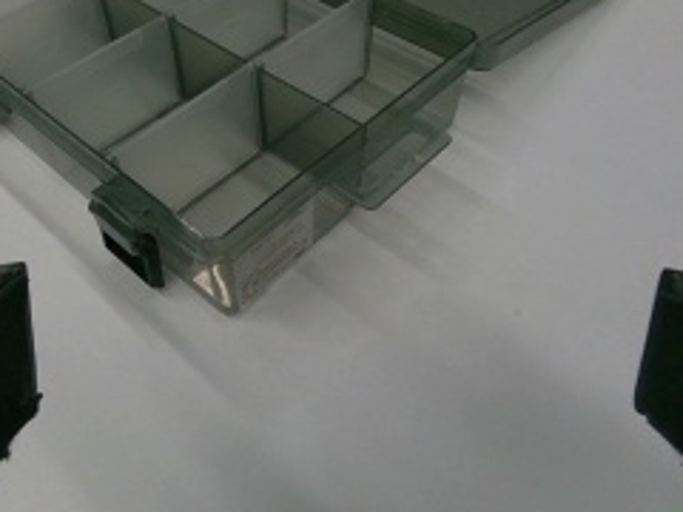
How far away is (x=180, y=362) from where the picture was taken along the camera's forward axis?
7.39 inches

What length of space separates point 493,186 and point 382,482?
0.119 m

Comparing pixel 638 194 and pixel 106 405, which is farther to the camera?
pixel 638 194

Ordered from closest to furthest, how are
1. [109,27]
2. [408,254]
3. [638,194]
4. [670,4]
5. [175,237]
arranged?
[175,237], [408,254], [638,194], [109,27], [670,4]

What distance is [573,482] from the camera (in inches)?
6.87

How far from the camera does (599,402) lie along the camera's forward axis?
0.189 m

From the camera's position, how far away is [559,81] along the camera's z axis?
0.277 m

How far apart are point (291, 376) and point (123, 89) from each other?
130 mm

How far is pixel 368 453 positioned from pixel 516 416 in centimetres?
4.4

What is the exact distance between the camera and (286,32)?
0.945 ft

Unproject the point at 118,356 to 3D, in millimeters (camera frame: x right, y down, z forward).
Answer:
(-70, 32, 187)

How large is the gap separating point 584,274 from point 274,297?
103mm

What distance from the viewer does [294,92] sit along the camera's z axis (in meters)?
0.203

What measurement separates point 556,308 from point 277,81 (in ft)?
0.385

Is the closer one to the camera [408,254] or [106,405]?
[106,405]

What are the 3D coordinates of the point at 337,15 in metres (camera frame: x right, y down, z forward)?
(-0.002, -0.091, 0.232)

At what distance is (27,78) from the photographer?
9.66 inches

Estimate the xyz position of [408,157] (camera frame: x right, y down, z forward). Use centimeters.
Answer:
(2.0, -3.1, 19.4)

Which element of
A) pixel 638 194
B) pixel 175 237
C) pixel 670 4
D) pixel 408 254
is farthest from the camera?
pixel 670 4

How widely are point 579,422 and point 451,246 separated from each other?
0.225ft

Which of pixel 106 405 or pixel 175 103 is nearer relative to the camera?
pixel 106 405

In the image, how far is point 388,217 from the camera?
0.227 m

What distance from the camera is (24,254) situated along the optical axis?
0.209 meters
